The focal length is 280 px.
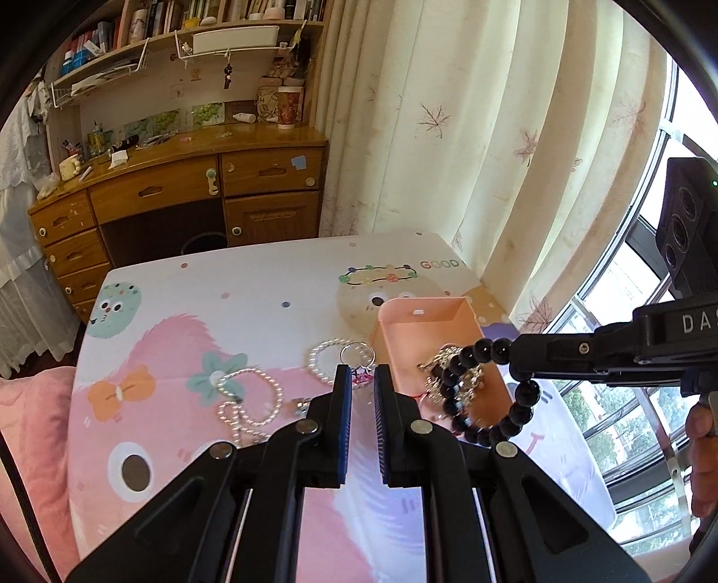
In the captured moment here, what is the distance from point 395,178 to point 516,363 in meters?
0.449

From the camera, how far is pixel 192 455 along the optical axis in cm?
20.7

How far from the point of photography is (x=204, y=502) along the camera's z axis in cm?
4.3

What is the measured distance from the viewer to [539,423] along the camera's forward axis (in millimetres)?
282

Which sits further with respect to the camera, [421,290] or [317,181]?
[317,181]

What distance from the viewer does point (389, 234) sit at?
528 millimetres

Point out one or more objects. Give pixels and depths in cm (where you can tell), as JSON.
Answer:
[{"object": "wooden desk", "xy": [180, 188], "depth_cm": 67.8}, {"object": "looped pearl necklace", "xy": [247, 399]}, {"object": "pink tray", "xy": [426, 313], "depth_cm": 36.1}, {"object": "patterned table", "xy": [269, 277], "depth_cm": 39.3}, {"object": "small ring", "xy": [357, 354]}]

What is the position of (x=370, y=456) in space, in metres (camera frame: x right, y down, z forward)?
(0.013, 0.150, 0.242)

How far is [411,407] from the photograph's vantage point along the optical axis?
0.299ft

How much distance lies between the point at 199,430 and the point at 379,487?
0.616 ft

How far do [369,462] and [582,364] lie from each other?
0.214 metres

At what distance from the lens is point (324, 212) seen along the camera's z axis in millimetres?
889

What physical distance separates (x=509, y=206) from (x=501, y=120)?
13.9cm

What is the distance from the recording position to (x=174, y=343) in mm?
290

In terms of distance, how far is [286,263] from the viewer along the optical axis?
16.62 inches

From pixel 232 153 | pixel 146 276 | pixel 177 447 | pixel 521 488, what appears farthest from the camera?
pixel 232 153

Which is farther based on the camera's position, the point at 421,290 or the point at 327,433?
the point at 421,290

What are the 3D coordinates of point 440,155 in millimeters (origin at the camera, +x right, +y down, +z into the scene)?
(150, -271, 434)
